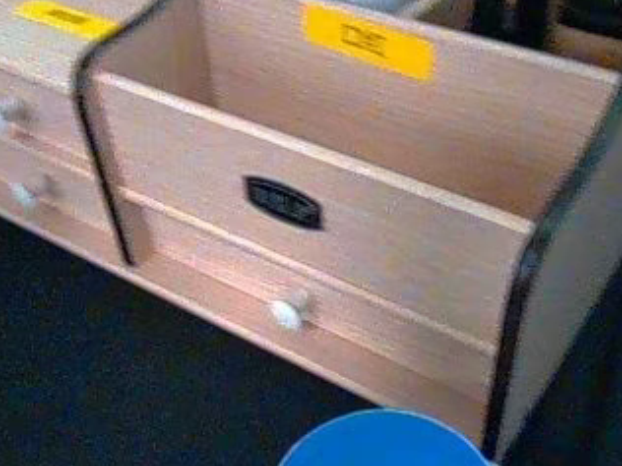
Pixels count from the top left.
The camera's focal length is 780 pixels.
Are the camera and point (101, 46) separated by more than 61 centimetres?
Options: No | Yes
No

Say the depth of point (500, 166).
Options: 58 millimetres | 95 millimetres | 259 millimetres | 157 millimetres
259 millimetres

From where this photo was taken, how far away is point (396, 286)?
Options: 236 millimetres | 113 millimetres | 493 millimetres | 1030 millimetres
236 millimetres

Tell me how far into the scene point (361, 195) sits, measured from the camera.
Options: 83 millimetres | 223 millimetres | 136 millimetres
223 millimetres

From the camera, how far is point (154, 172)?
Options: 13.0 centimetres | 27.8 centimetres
27.8 centimetres

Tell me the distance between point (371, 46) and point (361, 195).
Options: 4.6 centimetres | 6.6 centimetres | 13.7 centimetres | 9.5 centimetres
6.6 centimetres

